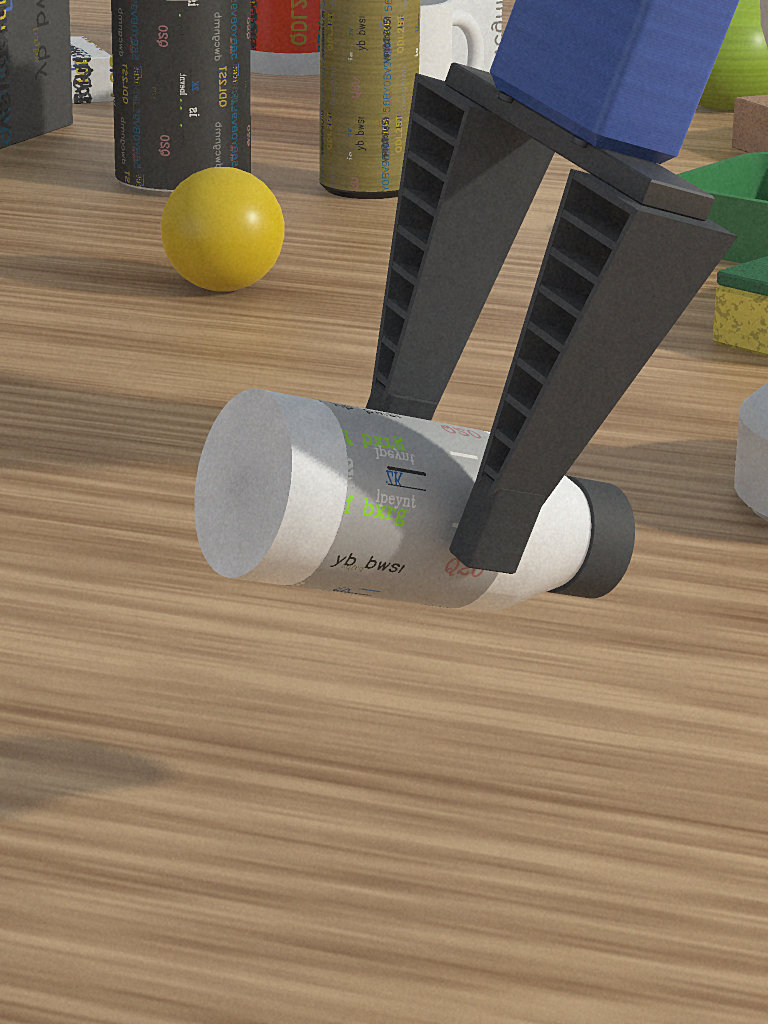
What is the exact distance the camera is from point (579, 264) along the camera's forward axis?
52.5 cm

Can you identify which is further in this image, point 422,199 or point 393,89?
point 393,89

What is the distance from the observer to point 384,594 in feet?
1.87

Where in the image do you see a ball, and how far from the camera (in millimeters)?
(222, 229), 1069 millimeters

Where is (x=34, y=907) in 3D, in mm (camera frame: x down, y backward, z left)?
(95, -575, 84)

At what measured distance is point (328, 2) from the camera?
4.116 ft

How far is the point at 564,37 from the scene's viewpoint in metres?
0.54

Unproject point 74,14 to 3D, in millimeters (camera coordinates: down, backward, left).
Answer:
(-388, -1861, 241)

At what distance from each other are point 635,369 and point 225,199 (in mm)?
558

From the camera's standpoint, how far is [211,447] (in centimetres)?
56.8

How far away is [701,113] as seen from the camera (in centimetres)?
152.5

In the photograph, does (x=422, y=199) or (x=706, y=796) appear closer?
(x=422, y=199)

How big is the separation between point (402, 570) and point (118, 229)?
26.95 inches

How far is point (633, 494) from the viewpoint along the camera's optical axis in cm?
85.5

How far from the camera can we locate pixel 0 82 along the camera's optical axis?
1377 mm

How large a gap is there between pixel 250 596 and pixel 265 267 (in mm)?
357

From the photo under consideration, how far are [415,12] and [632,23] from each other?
757 mm

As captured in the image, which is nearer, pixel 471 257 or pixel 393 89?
pixel 471 257
